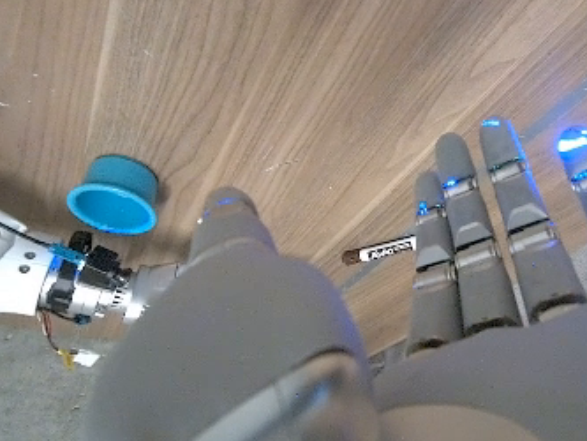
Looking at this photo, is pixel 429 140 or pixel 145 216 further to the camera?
pixel 145 216

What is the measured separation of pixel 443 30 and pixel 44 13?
11.27 inches

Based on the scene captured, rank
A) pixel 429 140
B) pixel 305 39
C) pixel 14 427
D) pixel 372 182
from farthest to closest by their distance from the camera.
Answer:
pixel 14 427 > pixel 372 182 > pixel 429 140 > pixel 305 39

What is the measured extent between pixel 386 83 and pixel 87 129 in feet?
0.900

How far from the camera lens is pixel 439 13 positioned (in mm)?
282

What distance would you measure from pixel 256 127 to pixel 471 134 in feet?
0.694

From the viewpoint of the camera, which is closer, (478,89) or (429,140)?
(478,89)

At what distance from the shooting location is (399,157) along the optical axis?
0.403 meters

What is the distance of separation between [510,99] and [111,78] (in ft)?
1.125

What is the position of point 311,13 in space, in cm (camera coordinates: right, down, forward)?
(1.6, -14.0, 29.7)

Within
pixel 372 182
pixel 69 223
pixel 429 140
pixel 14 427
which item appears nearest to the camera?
pixel 429 140

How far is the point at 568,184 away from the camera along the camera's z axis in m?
0.412

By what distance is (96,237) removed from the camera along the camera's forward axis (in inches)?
22.14

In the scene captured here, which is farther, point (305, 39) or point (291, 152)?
point (291, 152)

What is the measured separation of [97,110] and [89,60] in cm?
4.9

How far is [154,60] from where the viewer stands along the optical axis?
34.5cm

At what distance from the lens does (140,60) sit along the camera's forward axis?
0.347m

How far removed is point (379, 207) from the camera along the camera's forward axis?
0.471 metres

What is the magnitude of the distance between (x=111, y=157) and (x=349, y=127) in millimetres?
232

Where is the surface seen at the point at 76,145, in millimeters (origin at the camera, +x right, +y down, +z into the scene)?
(-195, -64, 430)

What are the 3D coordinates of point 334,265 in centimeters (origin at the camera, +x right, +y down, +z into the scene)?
(6.5, 6.2, 58.7)

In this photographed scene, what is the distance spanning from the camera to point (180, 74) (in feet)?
1.158

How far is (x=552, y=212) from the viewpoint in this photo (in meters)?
0.454
